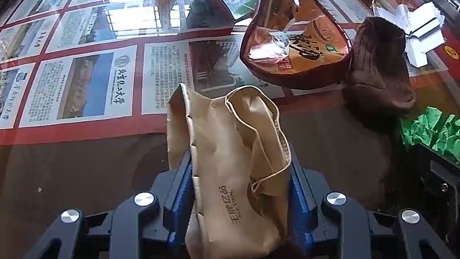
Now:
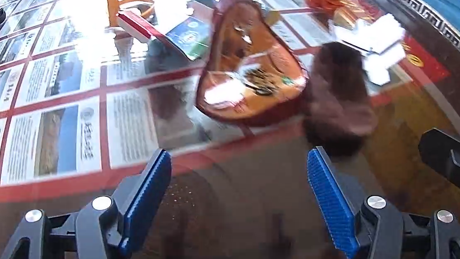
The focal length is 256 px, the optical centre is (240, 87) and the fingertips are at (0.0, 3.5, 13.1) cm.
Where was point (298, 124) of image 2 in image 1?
[338, 92]
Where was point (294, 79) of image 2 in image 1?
[337, 48]
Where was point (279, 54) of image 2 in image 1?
[324, 23]
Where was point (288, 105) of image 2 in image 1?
[330, 71]
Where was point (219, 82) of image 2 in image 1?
[263, 42]
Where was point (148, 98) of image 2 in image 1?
[188, 51]
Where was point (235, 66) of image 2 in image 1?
[283, 26]
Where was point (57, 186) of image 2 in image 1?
[82, 129]
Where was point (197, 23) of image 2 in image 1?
out of view
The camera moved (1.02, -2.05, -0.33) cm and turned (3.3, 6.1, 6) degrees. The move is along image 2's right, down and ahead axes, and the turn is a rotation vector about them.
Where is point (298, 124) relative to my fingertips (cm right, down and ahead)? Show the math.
Match in image 1: (338, 92)
Lens distortion: small
Corrected for the turn = (338, 92) rotated by (-3.3, -6.1, -6) degrees = (309, 98)
Disparity in y = 98 - 124 = -26 px
Pixels from centre = 98 - 87 = 11 px
Depth = (focal length * move down - pixels from centre * move ahead) / disparity = (256 * (-2.05) - 11 * (-0.33)) / (-26) = (-524.8 - (-3.63)) / (-26) = -521.17 / (-26) = 20.0 cm
Right of the camera ~ 4.7 cm
Down from the camera ~ 2.9 cm
Offset = (right, down, depth) - fingertips = (4.7, 2.9, 20.0) - (0.0, 3.5, 13.1) = (4.7, -0.6, 6.9) cm
Would the fingertips close on that exact spot? no
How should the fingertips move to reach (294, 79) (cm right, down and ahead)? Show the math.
Match in image 1: (337, 48)
Lens distortion: too large to triangulate
Depth ~ 20.5 cm
Right of the camera = (x - centre x) * depth / focal length = (294 - 240) * 20.5 / 256 = 4.3 cm
Down from the camera = (y - centre y) * depth / focal length = (79 - 87) * 20.5 / 256 = -0.6 cm
Offset = (right, down, depth) - fingertips = (4.3, -0.6, 20.5) - (0.0, 3.5, 13.1) = (4.3, -4.1, 7.4) cm
Would the fingertips close on that exact spot? no
